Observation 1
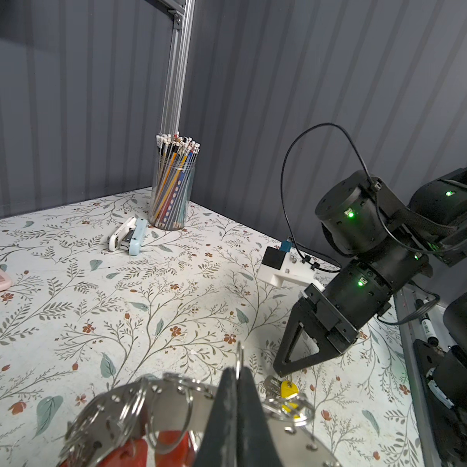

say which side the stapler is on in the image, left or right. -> left
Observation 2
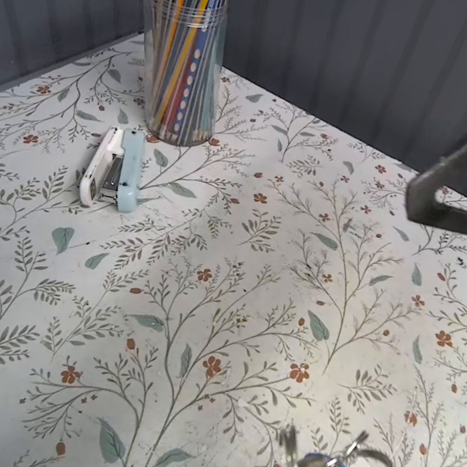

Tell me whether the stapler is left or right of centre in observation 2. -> left
